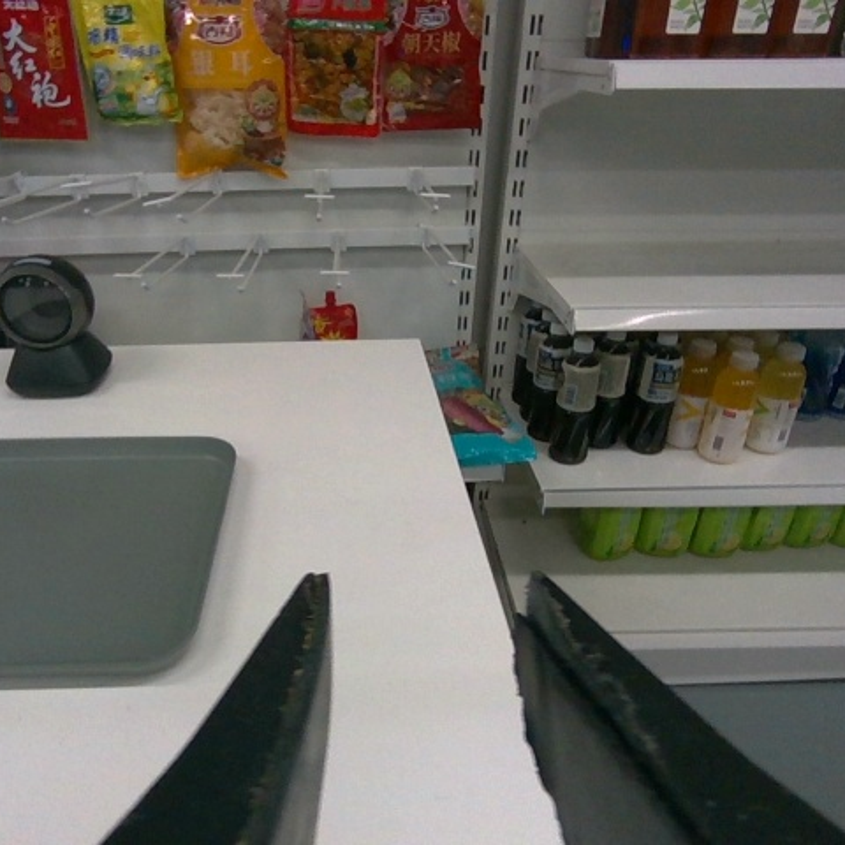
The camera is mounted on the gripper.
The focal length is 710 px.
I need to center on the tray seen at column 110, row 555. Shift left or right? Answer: I'm going with left.
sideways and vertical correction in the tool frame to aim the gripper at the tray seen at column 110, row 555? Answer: Shift 18.5 cm to the left and 24.7 cm down.
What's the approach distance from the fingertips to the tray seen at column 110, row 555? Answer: Still 29.9 cm.
